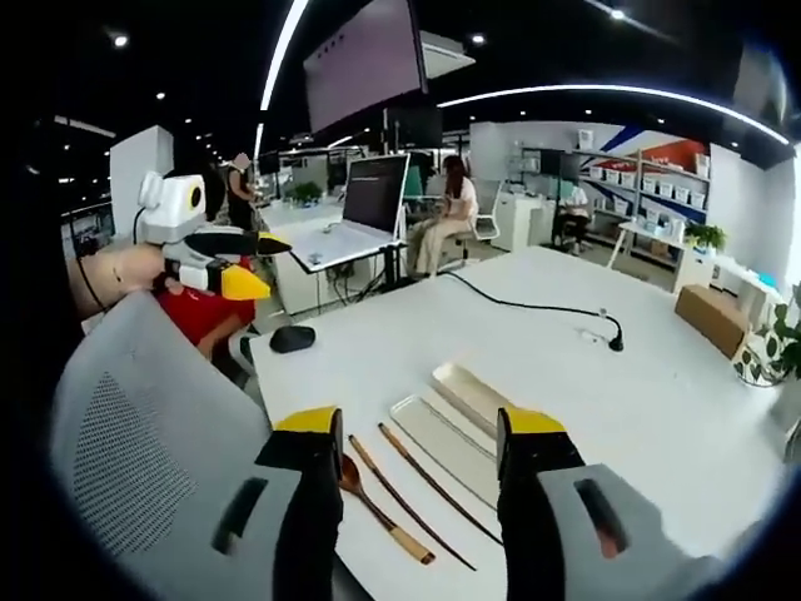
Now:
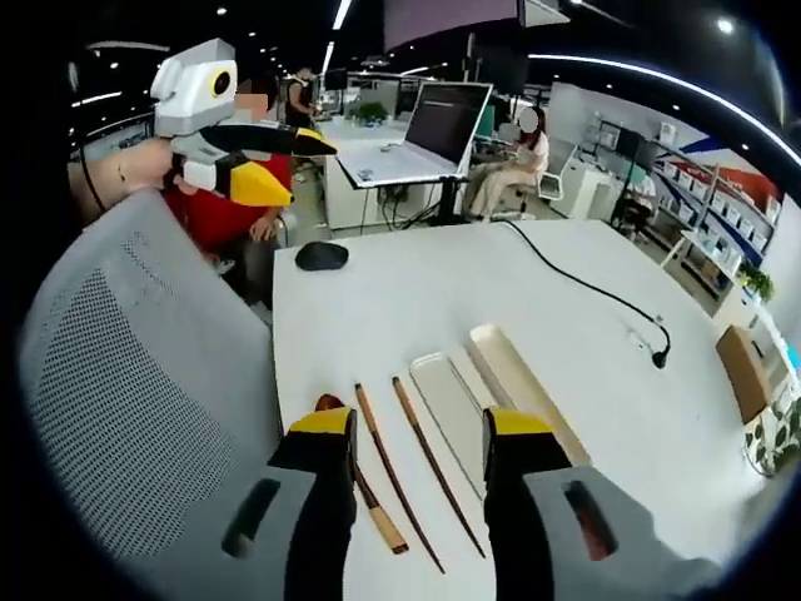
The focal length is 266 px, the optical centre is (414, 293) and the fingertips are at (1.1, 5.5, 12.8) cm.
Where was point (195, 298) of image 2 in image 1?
[197, 385]
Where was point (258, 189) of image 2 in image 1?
[244, 286]
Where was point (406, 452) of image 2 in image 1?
[408, 481]
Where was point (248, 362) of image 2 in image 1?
[251, 437]
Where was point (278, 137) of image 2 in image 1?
[244, 241]
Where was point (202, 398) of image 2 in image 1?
[207, 479]
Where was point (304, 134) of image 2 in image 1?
[265, 237]
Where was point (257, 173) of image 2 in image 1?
[241, 273]
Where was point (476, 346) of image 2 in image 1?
[441, 383]
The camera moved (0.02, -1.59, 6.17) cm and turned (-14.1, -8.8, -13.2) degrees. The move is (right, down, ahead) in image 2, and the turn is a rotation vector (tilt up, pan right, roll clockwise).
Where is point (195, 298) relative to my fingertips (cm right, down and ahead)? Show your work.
Same point in image 1: (197, 385)
Lens distortion: too large to triangulate
Depth by eye ≈ 20.9 cm
Right of the camera ≈ -23.0 cm
Down from the camera ≈ 0.6 cm
Offset = (right, down, depth) − fingertips = (-23.0, 0.6, 20.9) − (1.1, 5.5, 12.8) = (-24.1, -4.9, 8.1) cm
Would closing now pinch that exact spot? no
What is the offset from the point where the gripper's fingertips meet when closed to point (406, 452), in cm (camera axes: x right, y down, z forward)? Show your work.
Same point in image 1: (408, 481)
Lens distortion: too large to triangulate
Depth by eye ≈ 23.7 cm
Right of the camera ≈ -0.8 cm
Down from the camera ≈ 16.4 cm
Offset = (right, down, depth) − fingertips = (-0.8, 16.4, 23.7) − (1.1, 5.5, 12.8) = (-1.9, 10.9, 10.9) cm
Would closing now pinch that exact spot? no
